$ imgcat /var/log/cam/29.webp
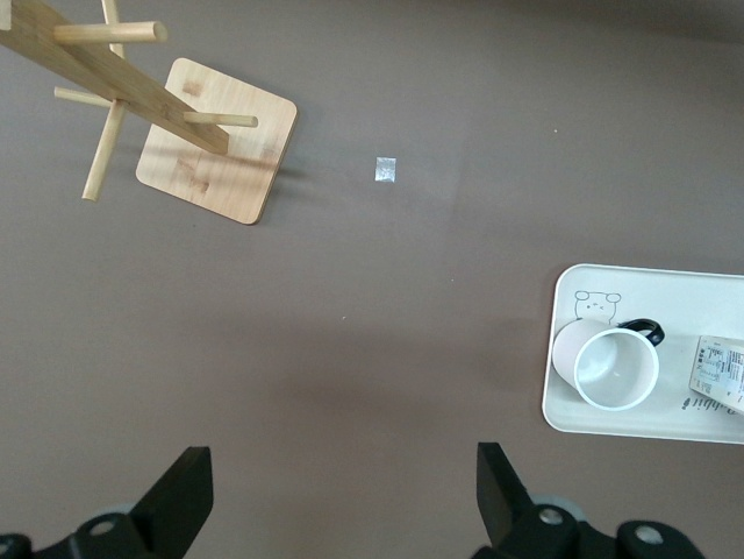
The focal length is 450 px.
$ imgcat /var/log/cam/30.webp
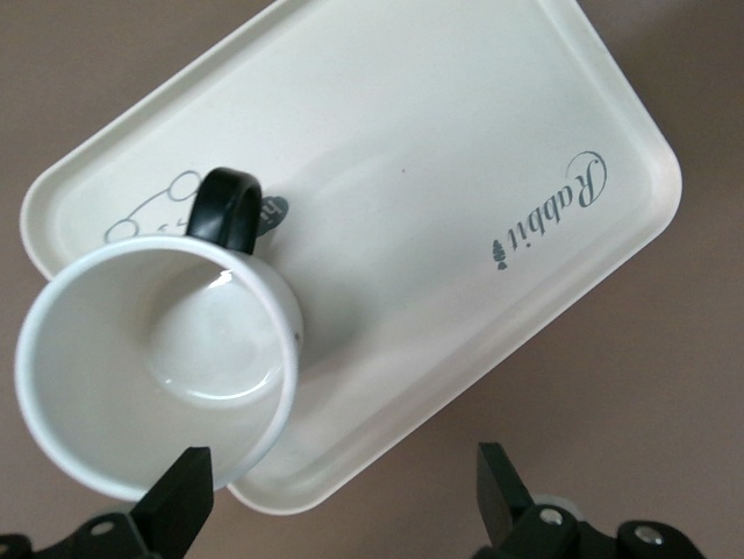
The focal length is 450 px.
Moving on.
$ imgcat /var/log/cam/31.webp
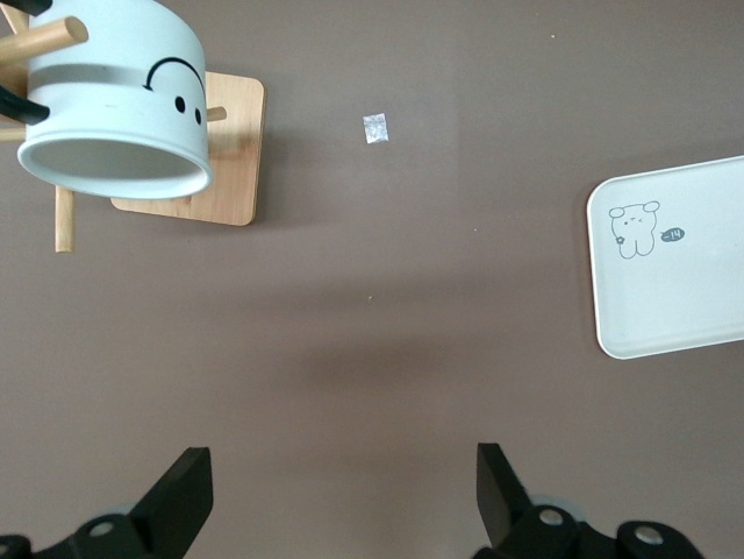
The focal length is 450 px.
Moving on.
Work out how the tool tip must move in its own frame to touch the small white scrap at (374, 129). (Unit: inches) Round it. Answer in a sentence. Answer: You'd move 0 inches right, 8 inches up and 14 inches forward.
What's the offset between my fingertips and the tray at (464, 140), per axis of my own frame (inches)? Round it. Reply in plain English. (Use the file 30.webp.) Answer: 2 inches right, 5 inches up and 4 inches forward to reach the tray at (464, 140).
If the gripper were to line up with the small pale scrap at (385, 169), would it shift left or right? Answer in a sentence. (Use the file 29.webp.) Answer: The answer is right.
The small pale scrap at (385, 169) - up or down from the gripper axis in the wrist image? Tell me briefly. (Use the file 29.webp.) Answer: Up.
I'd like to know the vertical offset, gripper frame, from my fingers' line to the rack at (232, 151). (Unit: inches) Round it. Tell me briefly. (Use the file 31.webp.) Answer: Just 7 inches up.
